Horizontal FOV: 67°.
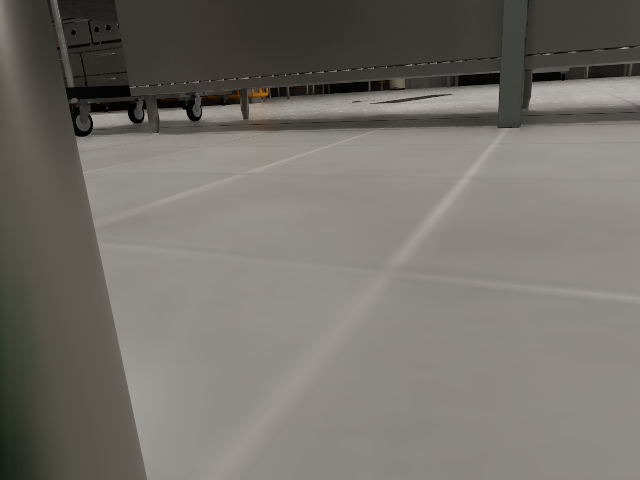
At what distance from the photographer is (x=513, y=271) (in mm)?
307

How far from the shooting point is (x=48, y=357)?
3.06 inches

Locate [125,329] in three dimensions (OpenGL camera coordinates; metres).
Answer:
(-0.106, -0.049, -0.263)

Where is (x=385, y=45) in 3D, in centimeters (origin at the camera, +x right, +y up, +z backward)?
(17.1, 50.8, -126.9)

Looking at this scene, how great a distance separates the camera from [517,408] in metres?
0.181

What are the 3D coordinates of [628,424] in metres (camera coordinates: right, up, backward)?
(0.108, -0.064, -0.169)

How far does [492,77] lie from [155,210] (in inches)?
305.80

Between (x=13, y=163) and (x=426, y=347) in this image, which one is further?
(x=426, y=347)

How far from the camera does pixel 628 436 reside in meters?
0.164

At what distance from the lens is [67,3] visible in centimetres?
183.9

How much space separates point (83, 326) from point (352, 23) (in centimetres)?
134.7

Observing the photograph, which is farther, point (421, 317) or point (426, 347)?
point (421, 317)

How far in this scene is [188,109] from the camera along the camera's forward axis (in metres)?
2.279

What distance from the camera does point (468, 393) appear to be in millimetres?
191

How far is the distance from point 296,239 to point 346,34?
1060 mm

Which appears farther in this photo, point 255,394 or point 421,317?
point 421,317

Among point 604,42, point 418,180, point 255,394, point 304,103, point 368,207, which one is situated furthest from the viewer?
point 304,103

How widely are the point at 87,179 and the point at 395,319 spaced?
0.688 m

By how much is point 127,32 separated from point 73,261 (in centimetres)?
176.7

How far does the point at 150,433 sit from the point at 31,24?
0.151 meters

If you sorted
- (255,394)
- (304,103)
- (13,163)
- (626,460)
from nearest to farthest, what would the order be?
(13,163), (626,460), (255,394), (304,103)

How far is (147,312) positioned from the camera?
28.3 centimetres

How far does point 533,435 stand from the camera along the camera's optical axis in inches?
6.57
